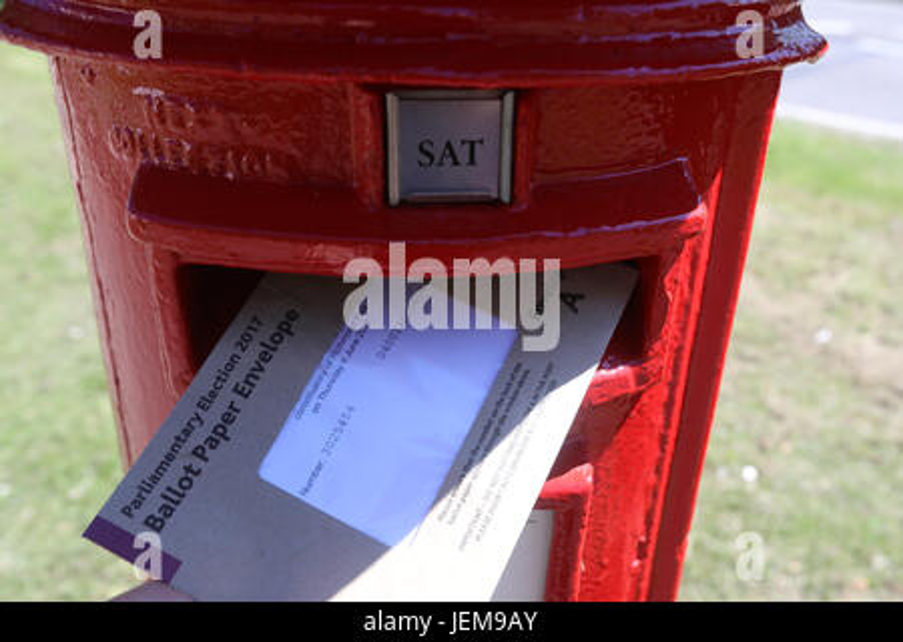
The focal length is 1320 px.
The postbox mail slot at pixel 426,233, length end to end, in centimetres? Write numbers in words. twenty-three centimetres
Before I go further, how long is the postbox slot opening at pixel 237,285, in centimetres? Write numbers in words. twenty-one centimetres
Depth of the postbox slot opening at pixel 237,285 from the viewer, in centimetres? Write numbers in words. sixty-two centimetres
